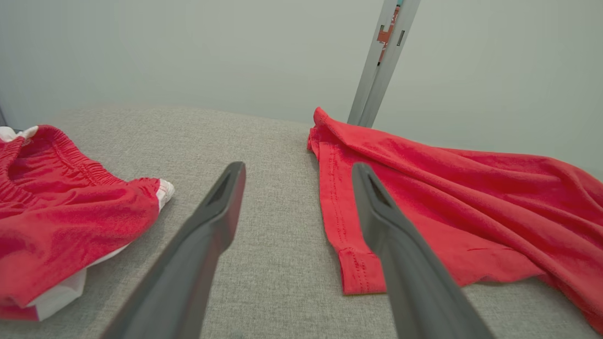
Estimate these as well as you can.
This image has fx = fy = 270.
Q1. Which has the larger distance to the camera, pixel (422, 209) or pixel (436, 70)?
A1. pixel (436, 70)

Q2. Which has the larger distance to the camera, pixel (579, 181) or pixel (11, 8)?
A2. pixel (11, 8)

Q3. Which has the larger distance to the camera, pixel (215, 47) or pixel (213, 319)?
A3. pixel (215, 47)

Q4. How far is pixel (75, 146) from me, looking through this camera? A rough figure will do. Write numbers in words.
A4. twenty-six centimetres

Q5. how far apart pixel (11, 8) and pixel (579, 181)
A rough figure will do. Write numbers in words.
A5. one hundred eight centimetres

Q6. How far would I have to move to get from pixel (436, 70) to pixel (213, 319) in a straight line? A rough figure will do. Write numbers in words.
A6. seventy-three centimetres

